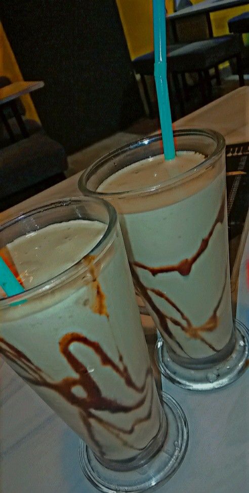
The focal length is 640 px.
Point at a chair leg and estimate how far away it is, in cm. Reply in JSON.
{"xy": [147, 96], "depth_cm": 260.6}
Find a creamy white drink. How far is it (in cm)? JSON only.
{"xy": [177, 248], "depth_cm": 37.0}
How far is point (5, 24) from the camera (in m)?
2.255
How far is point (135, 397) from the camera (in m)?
0.367
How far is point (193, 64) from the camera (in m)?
2.040
